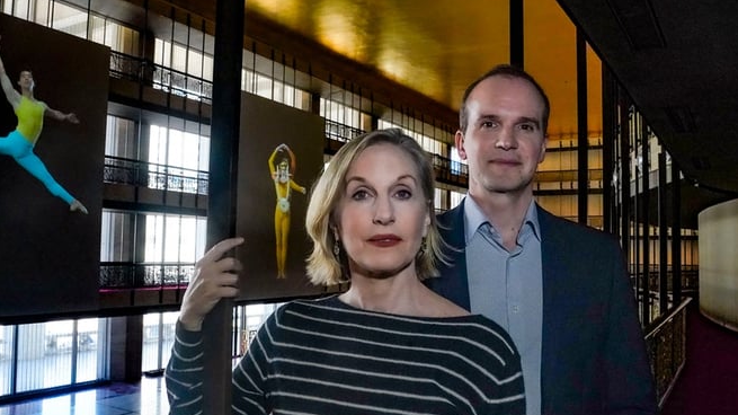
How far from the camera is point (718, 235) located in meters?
17.0

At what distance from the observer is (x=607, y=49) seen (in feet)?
11.2

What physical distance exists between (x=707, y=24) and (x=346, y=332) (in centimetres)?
290

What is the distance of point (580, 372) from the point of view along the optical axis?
1.60 meters

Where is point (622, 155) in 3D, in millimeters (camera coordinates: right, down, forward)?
(1803, -370, 4393)

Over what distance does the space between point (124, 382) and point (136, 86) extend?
728 cm

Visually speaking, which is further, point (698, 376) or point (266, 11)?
point (266, 11)

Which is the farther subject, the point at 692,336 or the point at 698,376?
the point at 692,336

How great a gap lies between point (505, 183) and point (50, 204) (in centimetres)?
1110

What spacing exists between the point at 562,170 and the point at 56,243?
24.3 m

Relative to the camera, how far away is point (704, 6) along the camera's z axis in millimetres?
2951

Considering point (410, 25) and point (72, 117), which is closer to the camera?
point (72, 117)

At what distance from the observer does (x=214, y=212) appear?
119 centimetres

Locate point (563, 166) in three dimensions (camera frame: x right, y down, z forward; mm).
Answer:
(9454, -1975, 29842)

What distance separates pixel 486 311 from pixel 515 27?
1339 mm

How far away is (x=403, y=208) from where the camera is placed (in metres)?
1.24

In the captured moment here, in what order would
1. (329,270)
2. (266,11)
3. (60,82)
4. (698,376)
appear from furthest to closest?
1. (266,11)
2. (60,82)
3. (698,376)
4. (329,270)

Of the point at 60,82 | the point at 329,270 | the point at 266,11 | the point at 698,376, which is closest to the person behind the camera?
the point at 329,270

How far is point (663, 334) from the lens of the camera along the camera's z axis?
622 centimetres

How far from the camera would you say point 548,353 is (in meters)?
1.59

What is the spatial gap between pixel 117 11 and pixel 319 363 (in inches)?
550

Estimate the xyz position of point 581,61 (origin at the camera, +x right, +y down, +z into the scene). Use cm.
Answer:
(117, -80, 342)

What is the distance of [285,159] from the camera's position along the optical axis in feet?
50.7
